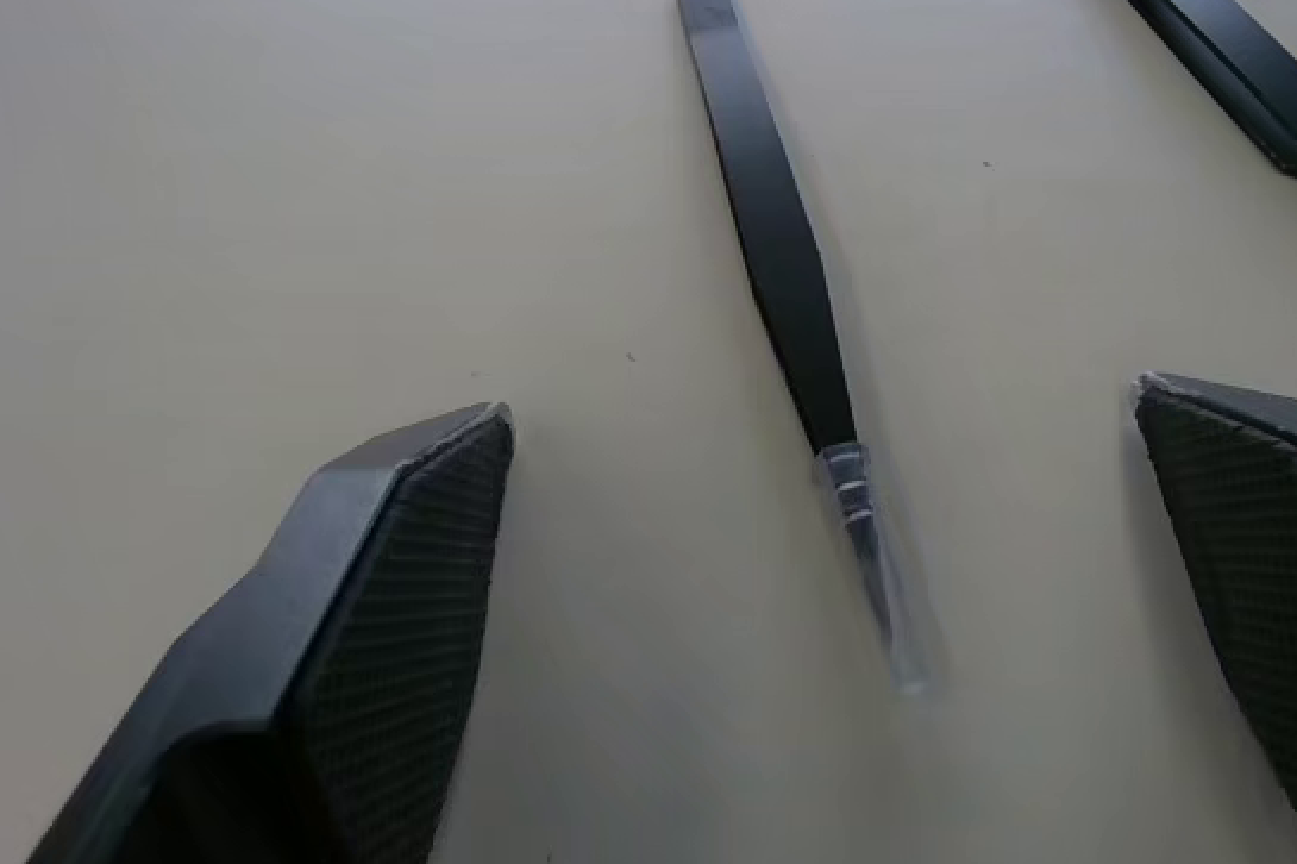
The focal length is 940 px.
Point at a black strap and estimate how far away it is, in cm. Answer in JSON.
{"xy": [1286, 110], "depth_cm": 12.6}
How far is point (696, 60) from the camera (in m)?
0.135
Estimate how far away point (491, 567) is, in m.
0.096
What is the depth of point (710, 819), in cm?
8.3
